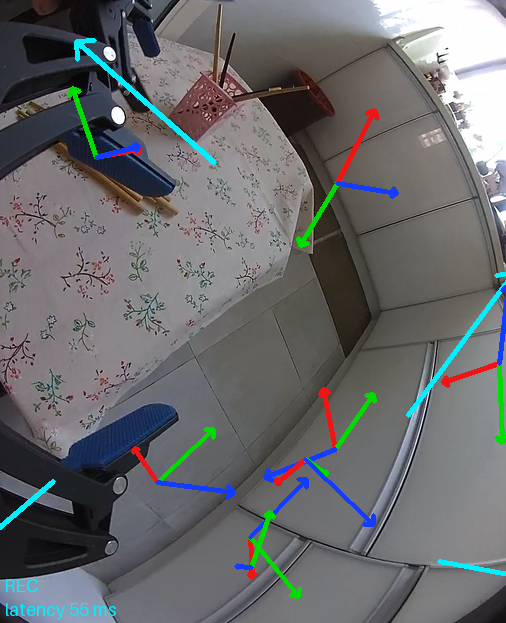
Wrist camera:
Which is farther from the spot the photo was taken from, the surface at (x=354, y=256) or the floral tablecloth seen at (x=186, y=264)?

The surface at (x=354, y=256)

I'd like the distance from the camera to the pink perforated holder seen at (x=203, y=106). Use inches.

11.0 inches

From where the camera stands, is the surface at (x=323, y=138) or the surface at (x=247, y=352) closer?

The surface at (x=247, y=352)

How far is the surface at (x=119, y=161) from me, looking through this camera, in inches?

2.7 inches

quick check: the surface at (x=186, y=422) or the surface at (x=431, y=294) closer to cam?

The surface at (x=186, y=422)

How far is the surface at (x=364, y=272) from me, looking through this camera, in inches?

48.1 inches

